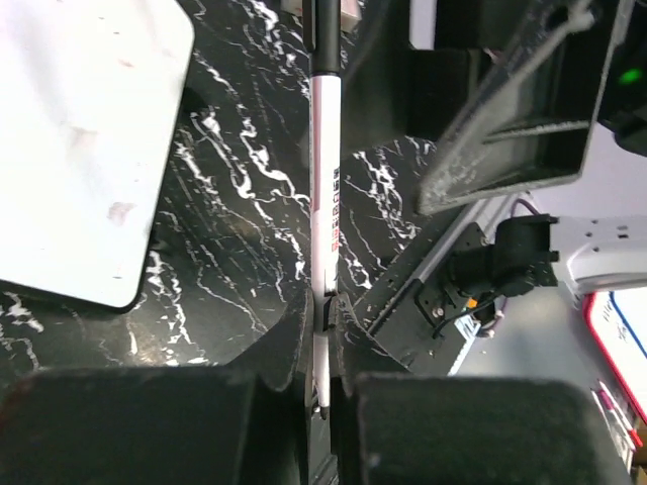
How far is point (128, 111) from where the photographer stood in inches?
12.28

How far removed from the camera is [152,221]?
13.10 inches

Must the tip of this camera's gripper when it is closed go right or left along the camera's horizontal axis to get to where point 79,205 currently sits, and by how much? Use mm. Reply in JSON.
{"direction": "left", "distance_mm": 166}

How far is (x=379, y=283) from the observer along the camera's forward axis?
0.500 metres

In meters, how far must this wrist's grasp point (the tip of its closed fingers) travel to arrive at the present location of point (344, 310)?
0.025

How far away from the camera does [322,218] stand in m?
0.139

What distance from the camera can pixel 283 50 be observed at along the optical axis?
1.617 ft

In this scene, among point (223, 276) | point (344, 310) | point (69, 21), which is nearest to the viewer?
point (344, 310)

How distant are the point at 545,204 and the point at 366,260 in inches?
19.65

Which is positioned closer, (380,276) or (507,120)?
(507,120)

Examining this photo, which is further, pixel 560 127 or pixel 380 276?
pixel 380 276

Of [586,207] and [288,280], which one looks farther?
[586,207]

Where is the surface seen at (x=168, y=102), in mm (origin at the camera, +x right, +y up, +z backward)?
(-142, 131, -356)

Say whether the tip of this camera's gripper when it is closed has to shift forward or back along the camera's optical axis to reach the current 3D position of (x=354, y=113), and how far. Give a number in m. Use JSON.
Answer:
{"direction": "forward", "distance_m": 0.062}

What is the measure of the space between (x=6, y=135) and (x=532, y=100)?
277 millimetres

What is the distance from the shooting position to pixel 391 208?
21.07 inches

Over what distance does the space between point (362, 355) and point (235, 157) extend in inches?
14.41

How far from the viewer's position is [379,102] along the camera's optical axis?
0.219 metres

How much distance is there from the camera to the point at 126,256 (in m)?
0.304

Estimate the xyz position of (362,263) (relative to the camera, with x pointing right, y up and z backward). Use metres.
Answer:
(0.046, -0.021, -0.483)

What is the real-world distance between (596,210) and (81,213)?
0.833m

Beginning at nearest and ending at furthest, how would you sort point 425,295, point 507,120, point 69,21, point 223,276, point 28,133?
point 507,120, point 28,133, point 69,21, point 223,276, point 425,295

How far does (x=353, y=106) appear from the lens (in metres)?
0.209

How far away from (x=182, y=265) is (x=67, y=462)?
1.145 feet

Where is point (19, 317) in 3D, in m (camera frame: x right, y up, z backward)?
(-0.223, -0.052, -0.285)

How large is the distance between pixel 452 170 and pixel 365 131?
0.085m

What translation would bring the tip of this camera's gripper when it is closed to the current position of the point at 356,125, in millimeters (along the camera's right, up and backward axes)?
(19, 85, -66)
